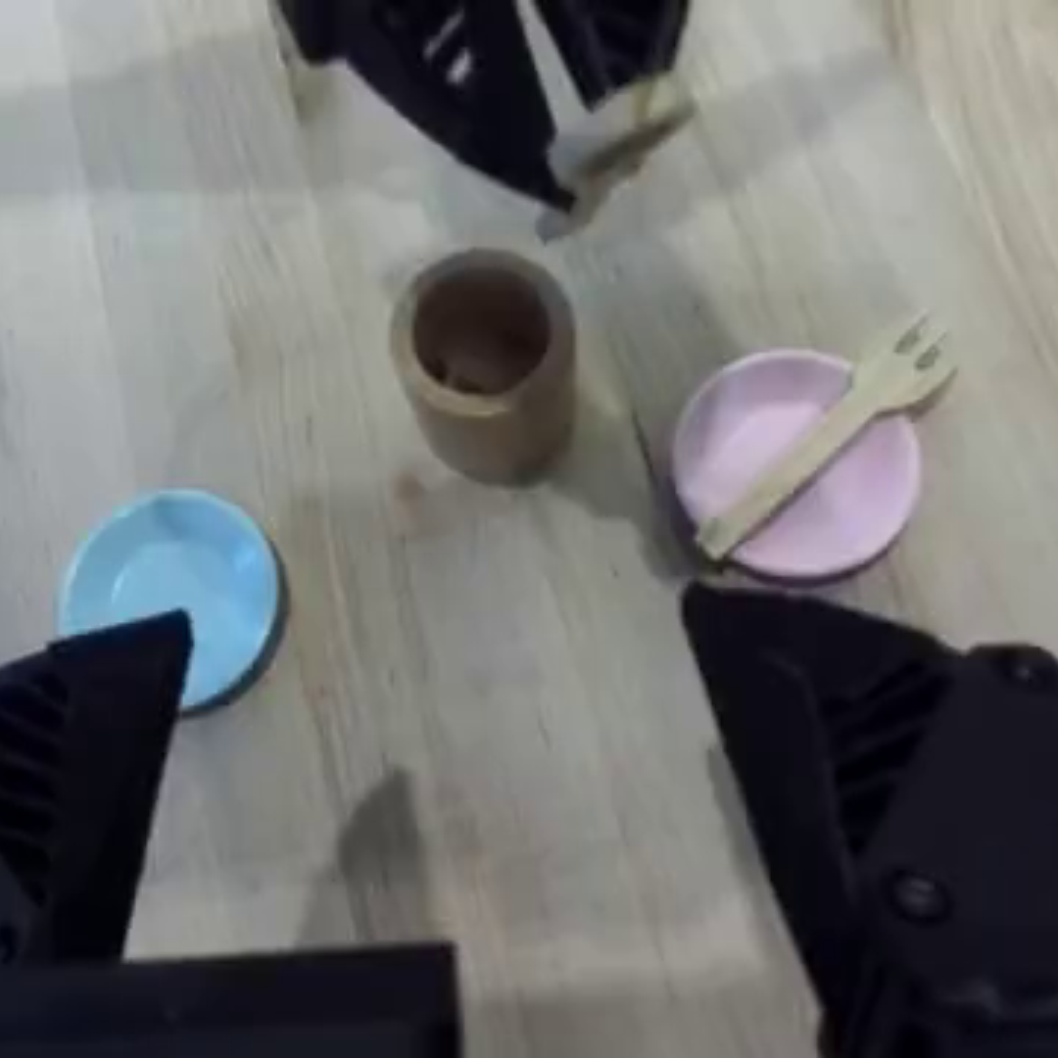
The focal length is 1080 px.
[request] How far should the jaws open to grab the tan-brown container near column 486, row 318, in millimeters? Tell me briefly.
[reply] The true width of the tan-brown container near column 486, row 318 is 55 millimeters.
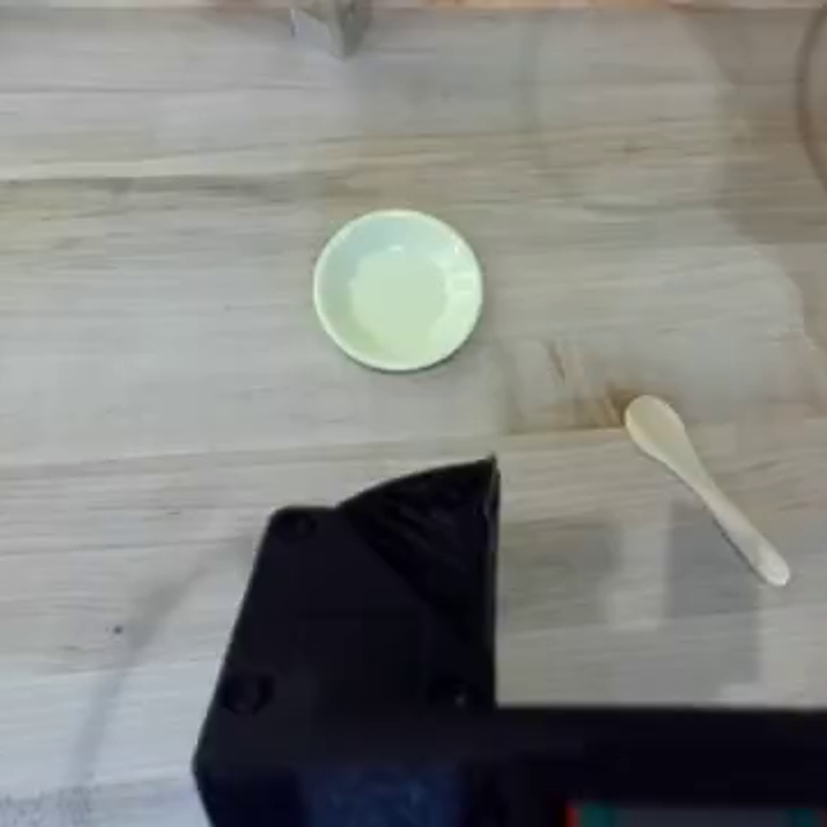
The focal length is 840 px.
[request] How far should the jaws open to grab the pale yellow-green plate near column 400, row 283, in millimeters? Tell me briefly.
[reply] The true width of the pale yellow-green plate near column 400, row 283 is 78 millimeters.
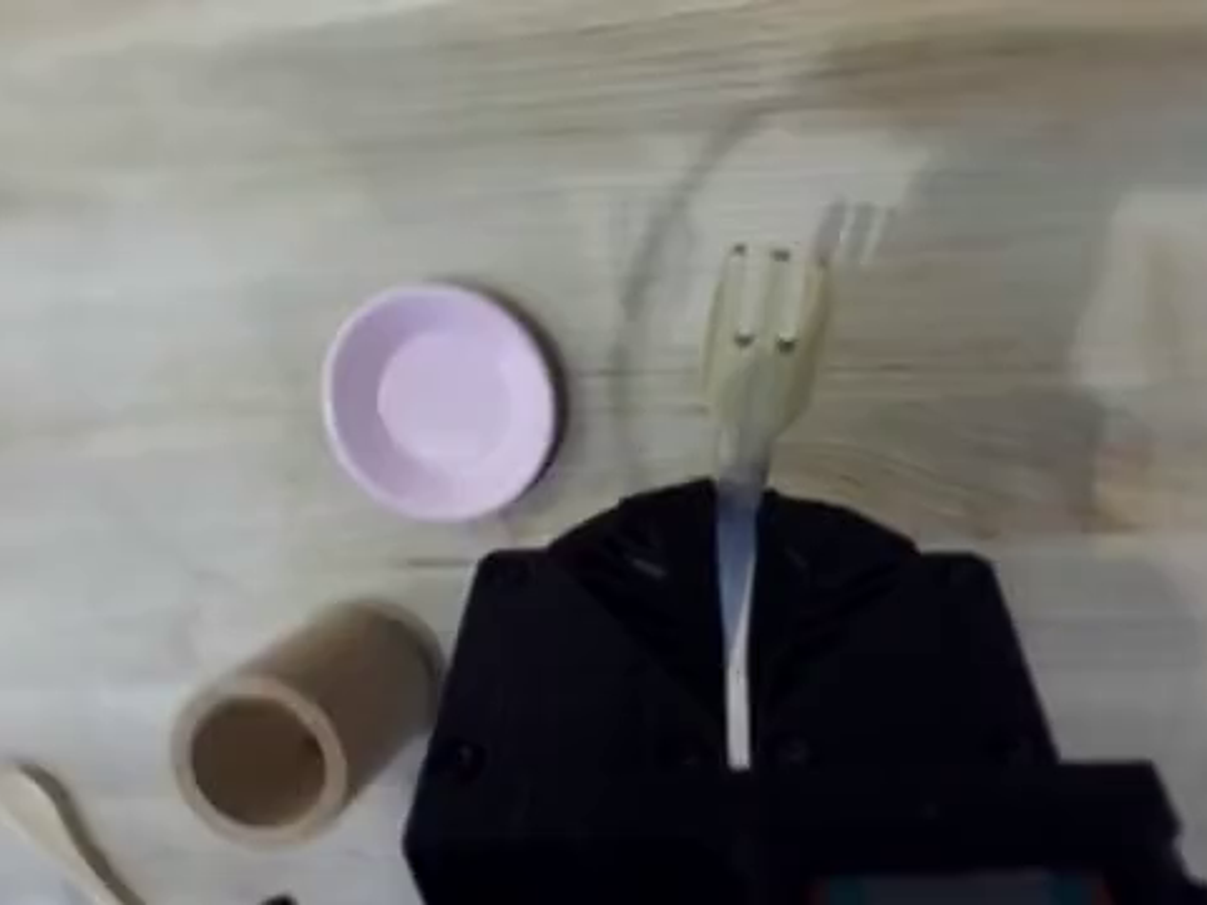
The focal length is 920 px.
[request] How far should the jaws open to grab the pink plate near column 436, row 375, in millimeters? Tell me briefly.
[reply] The true width of the pink plate near column 436, row 375 is 78 millimeters.
